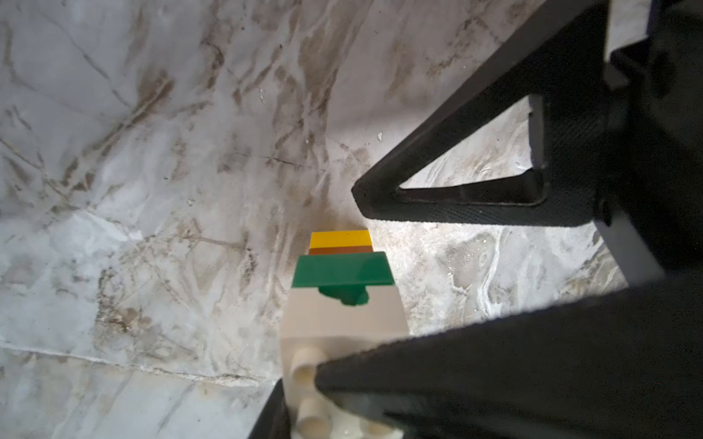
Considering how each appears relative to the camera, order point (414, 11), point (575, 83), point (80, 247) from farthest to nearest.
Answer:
point (80, 247)
point (414, 11)
point (575, 83)

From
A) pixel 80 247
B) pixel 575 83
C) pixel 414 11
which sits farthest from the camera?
pixel 80 247

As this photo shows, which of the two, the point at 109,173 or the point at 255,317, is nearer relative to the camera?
the point at 109,173

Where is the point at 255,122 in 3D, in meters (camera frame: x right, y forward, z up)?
(-0.047, 0.144, 0.043)

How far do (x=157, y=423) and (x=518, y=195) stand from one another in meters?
0.266

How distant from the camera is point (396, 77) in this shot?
0.141 m

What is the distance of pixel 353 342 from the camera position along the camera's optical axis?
0.229 ft

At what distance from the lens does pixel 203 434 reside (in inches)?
8.49

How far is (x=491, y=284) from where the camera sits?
0.184m

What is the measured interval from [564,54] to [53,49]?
0.191 meters

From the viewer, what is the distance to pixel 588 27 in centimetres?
6.6

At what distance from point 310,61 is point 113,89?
0.091 m

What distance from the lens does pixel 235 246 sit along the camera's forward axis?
0.166 metres

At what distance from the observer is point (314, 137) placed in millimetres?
148

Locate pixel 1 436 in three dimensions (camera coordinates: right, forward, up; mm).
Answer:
(-250, 206, -144)

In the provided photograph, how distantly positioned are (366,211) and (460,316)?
0.400 ft

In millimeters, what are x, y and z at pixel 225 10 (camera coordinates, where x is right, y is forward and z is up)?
(-54, 128, 83)

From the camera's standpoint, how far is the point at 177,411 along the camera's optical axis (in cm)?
20.6

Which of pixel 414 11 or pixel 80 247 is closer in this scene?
pixel 414 11

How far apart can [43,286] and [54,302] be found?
0.010 meters

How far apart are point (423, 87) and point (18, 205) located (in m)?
0.211

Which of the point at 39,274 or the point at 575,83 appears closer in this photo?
the point at 575,83

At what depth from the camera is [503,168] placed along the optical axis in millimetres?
159
